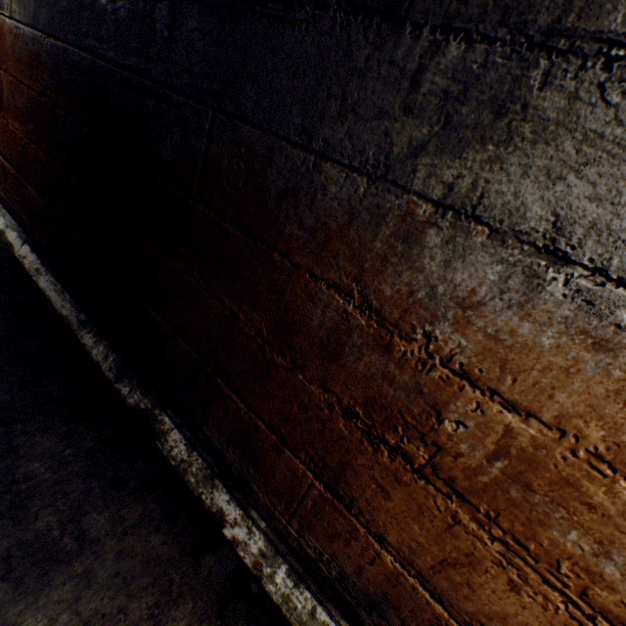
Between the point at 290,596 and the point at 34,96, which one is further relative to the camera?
the point at 34,96

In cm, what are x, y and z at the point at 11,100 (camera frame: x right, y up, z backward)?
(-220, 155, -228)

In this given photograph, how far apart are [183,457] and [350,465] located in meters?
0.97

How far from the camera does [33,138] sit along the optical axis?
216 centimetres

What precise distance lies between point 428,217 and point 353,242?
0.22 m

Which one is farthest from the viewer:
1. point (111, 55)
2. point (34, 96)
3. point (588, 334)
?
point (34, 96)

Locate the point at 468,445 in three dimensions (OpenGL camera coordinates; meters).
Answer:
(0.41, -0.35, -0.82)

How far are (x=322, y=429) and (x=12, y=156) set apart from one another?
322 centimetres

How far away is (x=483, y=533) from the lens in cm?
83

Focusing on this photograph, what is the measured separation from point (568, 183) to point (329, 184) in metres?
0.57

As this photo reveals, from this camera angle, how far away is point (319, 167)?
0.94m

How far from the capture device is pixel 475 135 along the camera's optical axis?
70 cm

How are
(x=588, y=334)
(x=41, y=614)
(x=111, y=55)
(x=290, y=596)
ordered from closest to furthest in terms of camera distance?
(x=588, y=334) < (x=41, y=614) < (x=290, y=596) < (x=111, y=55)

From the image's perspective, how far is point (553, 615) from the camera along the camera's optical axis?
77cm

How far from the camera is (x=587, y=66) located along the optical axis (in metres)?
0.58

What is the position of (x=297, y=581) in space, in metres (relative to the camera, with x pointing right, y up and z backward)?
(-0.06, -1.09, -1.27)

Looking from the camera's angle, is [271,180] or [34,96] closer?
[271,180]

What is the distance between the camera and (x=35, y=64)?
1.94 m

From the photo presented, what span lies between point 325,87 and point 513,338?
83 cm

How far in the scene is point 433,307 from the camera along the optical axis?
32.0 inches

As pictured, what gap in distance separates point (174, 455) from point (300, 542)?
0.76 meters

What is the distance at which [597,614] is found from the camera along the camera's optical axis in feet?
2.35

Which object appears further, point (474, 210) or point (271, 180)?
point (271, 180)
